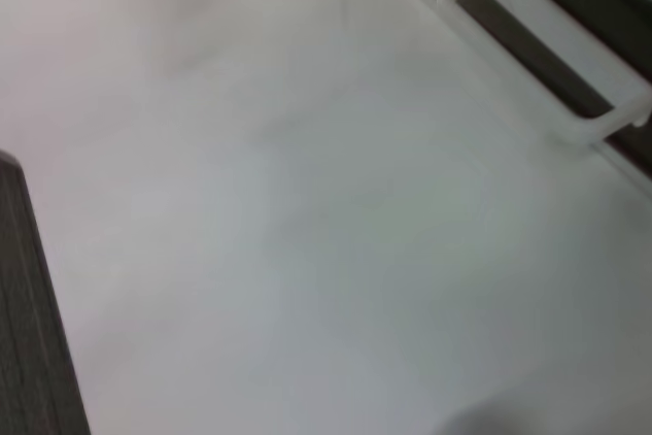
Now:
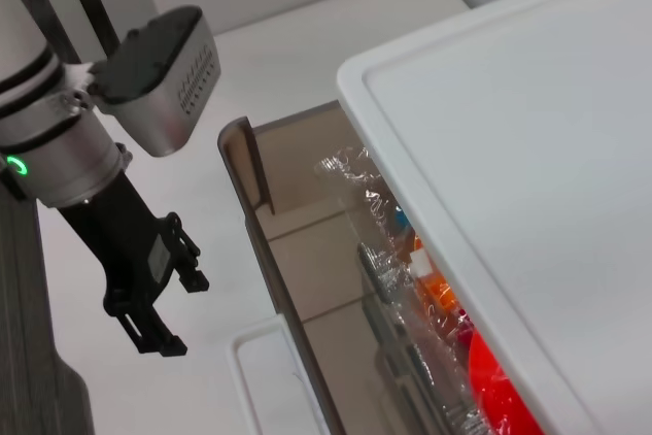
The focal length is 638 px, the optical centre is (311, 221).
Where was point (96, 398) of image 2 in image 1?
[36, 173]
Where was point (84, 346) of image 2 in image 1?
[18, 120]
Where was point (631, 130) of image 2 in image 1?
out of view
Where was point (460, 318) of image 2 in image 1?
out of view
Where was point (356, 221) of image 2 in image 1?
out of view
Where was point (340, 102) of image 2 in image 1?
out of view
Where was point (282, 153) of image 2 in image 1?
out of view
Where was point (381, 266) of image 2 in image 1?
out of view
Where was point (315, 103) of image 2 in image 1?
out of view
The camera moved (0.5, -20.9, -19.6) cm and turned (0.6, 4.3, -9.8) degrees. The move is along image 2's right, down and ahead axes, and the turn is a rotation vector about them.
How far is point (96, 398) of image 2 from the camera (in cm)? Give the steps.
Match in image 1: (36, 173)
Lens distortion: small
Corrected for the turn = (36, 173) rotated by (-0.6, -4.3, 9.8) degrees = (-10, 126)
Disparity in y = 126 - 398 = -272 px
Pixels from centre = 126 - 221 = -95 px
Depth = (focal length · move down - pixels from centre · move ahead) / disparity = (638 · (-20.9) - (-95) · (-19.6)) / (-272) = (-13334.2 - 1862) / (-272) = -15196.2 / (-272) = 55.9 cm
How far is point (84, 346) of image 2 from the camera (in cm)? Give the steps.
Match in image 1: (18, 120)
Lens distortion: small
Corrected for the turn = (18, 120) rotated by (-0.6, -4.3, 9.8) degrees = (-19, 69)
Disparity in y = 69 - 346 = -277 px
Pixels from centre = 69 - 221 = -152 px
Depth = (focal length · move down - pixels from centre · move ahead) / disparity = (638 · (-20.9) - (-152) · (-19.6)) / (-277) = (-13334.2 - 2979.2) / (-277) = -16313.4 / (-277) = 58.9 cm
